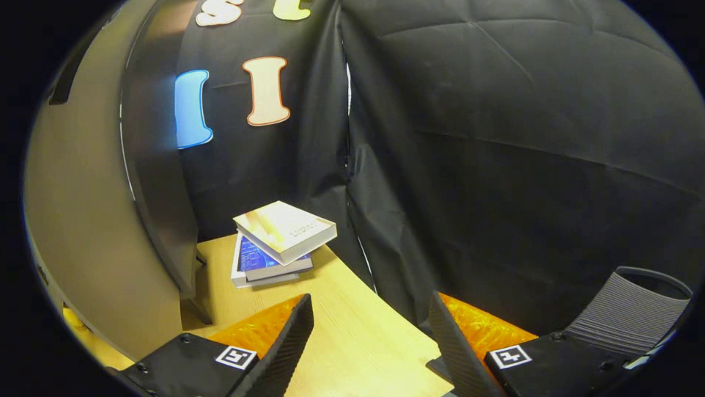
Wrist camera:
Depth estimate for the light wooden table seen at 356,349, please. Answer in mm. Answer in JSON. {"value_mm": 315}
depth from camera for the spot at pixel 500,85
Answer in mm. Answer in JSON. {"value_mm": 375}
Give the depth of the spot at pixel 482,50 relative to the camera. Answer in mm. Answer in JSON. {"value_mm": 367}
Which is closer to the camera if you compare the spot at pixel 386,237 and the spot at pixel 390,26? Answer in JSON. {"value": "spot at pixel 390,26"}
